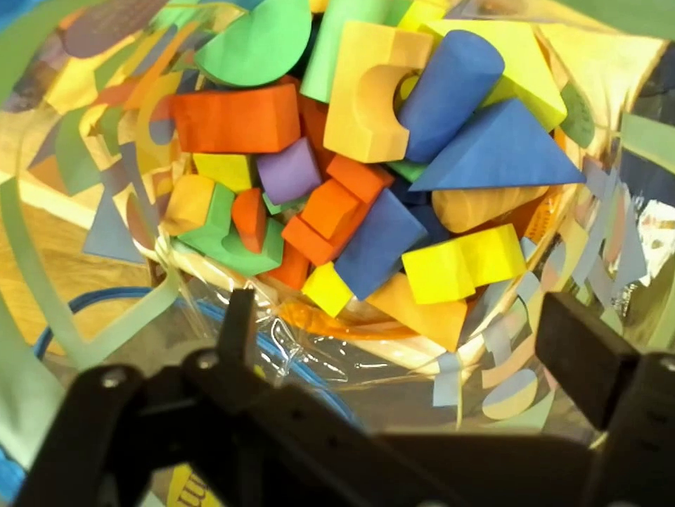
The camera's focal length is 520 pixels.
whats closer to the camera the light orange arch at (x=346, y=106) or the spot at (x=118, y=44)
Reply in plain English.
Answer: Closer: the spot at (x=118, y=44)
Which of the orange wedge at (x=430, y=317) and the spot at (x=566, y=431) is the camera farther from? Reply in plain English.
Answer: I'd go with the orange wedge at (x=430, y=317).
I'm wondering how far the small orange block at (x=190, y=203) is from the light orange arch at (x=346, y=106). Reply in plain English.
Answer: The distance is about 12.7 cm.
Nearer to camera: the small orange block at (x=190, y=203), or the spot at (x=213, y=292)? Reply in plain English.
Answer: It looks like the small orange block at (x=190, y=203) is nearer.
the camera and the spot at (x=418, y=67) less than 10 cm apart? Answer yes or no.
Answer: No
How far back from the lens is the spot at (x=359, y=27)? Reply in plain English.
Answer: Approximately 29.1 cm.
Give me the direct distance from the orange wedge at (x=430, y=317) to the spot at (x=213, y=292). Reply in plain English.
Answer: ~16.8 cm
